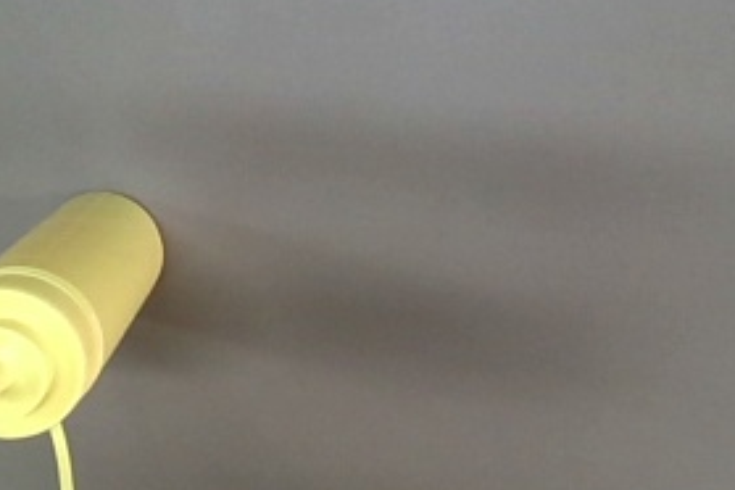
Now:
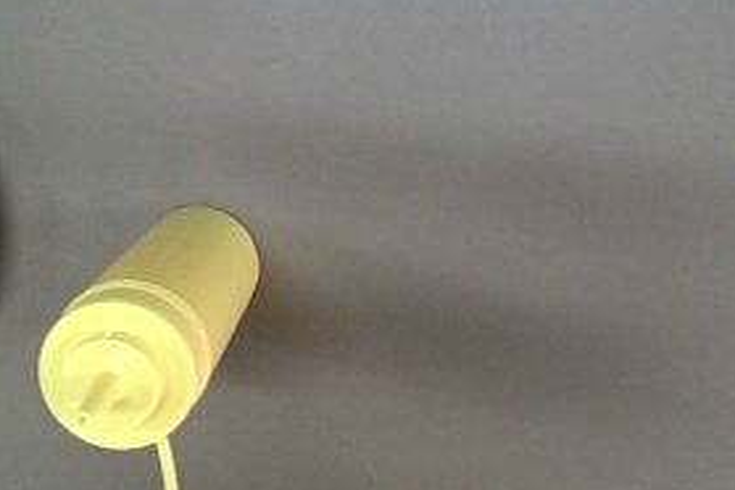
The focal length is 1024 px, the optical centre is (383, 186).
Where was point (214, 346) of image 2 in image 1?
[109, 331]
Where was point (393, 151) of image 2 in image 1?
[295, 132]
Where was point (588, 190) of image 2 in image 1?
[490, 168]
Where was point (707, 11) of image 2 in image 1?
out of view
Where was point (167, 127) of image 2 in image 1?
[64, 112]
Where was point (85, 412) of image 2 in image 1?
out of view
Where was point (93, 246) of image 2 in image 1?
out of view
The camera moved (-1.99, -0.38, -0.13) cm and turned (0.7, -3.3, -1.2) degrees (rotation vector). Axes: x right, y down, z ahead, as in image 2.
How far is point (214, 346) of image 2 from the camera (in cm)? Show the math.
Same point in image 1: (109, 331)
Lens distortion: small
Corrected for the turn = (109, 331) rotated by (-0.7, 3.3, 1.2) degrees = (168, 337)
Parallax in x = 168 - 214 = -46 px
Pixels from centre = 168 - 383 = -215 px
Depth = (focal length * move right - pixels from centre * move ahead) / parallax = (1024 * (-1.99) - (-215) * (-0.13)) / (-46) = (-2037.76 - 27.95) / (-46) = -2065.71 / (-46) = 44.9 cm
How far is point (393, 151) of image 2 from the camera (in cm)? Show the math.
Same point in image 1: (295, 132)
Lens distortion: small
Corrected for the turn = (295, 132) rotated by (-0.7, 3.3, 1.2) degrees = (355, 143)
Parallax in x = 355 - 393 = -38 px
Pixels from centre = 355 - 383 = -28 px
Depth = (focal length * move right - pixels from centre * move ahead) / parallax = (1024 * (-1.99) - (-28) * (-0.13)) / (-38) = (-2037.76 - 3.64) / (-38) = -2041.4 / (-38) = 53.7 cm
